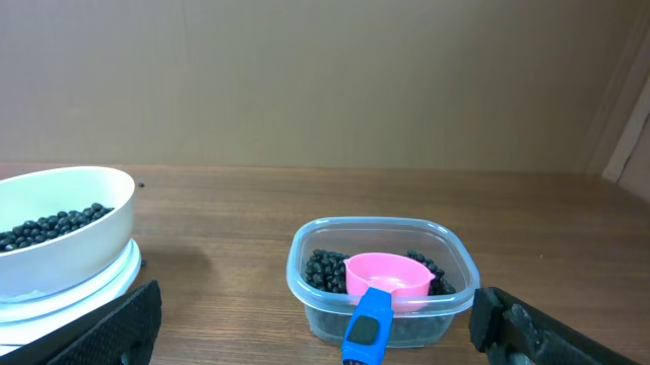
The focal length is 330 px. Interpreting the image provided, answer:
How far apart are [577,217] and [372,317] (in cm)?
45.5

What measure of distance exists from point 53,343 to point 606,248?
0.559m

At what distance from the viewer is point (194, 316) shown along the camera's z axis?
0.318 metres

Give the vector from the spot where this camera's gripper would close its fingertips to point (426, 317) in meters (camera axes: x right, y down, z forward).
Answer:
(0.081, 0.070, 0.159)

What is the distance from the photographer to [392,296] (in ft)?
0.825

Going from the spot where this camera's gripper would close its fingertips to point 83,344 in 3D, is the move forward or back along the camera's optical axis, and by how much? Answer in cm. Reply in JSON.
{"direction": "back", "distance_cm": 2.9}

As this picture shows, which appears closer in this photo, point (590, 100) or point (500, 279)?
point (500, 279)

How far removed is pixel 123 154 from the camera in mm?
638

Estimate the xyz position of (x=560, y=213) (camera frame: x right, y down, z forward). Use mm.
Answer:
(366, 49, 501)

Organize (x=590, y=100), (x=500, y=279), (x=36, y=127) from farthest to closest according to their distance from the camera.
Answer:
(x=36, y=127) > (x=590, y=100) > (x=500, y=279)

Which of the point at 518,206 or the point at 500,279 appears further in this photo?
the point at 518,206

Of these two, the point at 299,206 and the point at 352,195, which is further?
the point at 352,195

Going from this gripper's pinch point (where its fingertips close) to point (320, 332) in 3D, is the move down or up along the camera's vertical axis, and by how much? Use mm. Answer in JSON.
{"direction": "down", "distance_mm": 95}

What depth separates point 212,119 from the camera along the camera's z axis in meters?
0.604

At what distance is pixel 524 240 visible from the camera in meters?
0.438

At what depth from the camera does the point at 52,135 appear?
625 millimetres

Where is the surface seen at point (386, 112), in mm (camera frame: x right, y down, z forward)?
(116, -125, 592)

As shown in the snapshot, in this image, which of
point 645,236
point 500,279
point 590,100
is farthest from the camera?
point 590,100

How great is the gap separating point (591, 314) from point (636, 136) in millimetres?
441

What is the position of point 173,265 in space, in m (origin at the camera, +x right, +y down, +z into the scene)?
(-0.174, 0.098, 0.383)

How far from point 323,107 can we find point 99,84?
0.401m

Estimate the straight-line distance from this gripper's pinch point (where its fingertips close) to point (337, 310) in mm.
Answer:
164

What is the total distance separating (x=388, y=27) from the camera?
0.531 meters

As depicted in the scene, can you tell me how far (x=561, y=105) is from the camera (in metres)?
0.580

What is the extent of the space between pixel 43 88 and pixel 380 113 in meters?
0.608

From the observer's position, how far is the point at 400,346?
27.9 cm

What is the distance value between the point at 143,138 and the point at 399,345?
0.576 meters
